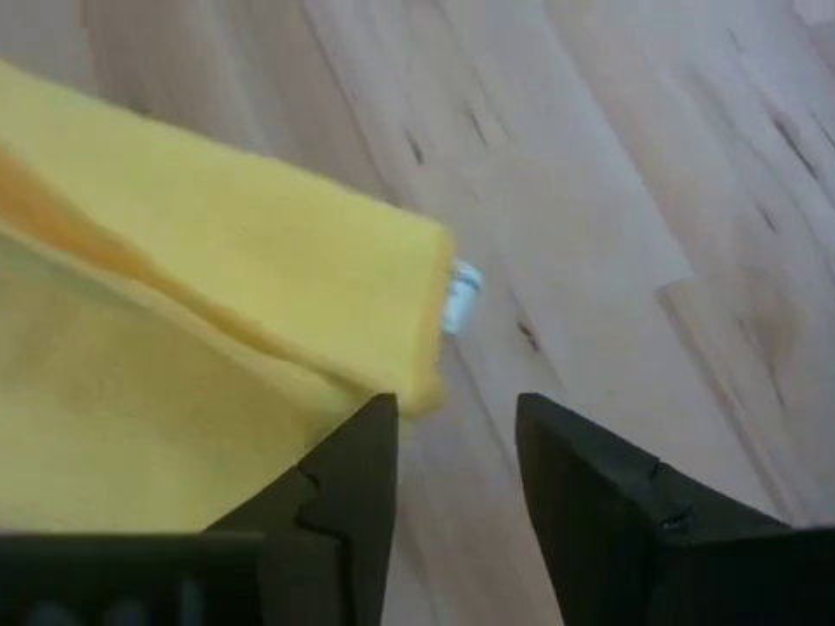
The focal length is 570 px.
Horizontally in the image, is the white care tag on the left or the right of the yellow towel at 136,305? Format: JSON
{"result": "right"}
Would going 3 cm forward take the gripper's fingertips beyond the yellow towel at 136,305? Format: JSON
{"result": false}
